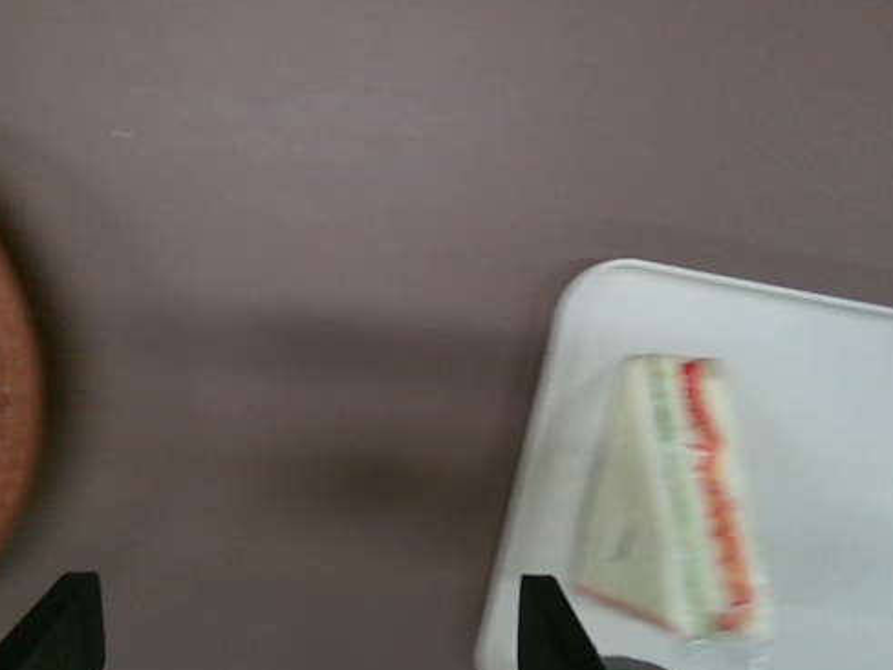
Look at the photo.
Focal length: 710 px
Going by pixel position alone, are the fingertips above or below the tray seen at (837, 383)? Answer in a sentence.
The fingertips appear below the tray seen at (837, 383) in the image.

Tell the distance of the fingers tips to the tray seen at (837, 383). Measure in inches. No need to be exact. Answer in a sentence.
Right now, the tray seen at (837, 383) is 14 in from the gripper tips.

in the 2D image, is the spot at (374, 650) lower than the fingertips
Yes.

